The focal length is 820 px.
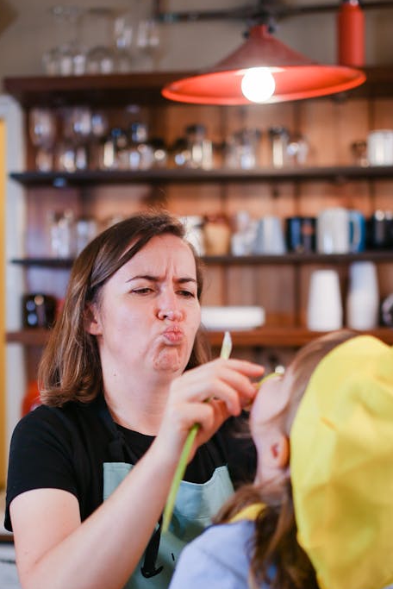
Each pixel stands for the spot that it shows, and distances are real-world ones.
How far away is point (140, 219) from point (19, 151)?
196cm

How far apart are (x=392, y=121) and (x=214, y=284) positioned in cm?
91

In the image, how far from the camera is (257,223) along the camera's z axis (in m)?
3.10

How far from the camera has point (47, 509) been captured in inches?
43.5

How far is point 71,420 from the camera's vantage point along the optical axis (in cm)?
129

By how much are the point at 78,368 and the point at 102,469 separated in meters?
0.20

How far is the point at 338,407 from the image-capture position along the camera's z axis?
797 millimetres

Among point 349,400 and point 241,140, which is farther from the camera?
point 241,140

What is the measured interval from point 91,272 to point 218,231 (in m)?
1.75

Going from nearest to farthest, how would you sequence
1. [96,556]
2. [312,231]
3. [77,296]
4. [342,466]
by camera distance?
[342,466]
[96,556]
[77,296]
[312,231]

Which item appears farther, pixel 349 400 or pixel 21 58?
pixel 21 58

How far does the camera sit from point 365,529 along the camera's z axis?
2.70 feet

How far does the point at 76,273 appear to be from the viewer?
1.40 meters

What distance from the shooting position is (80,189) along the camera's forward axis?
3.27m

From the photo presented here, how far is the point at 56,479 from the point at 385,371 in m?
0.55

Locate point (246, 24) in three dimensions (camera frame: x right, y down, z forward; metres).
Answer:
(0.19, -1.01, 3.18)

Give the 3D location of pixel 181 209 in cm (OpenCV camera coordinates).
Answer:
(-6, -33, 325)

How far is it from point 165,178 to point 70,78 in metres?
0.49

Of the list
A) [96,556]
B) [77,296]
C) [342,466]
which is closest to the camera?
[342,466]

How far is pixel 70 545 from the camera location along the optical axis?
1.00 m

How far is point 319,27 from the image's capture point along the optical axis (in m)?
3.18

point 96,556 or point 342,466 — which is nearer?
point 342,466

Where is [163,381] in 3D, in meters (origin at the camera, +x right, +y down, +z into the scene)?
(-0.05, 0.14, 1.28)
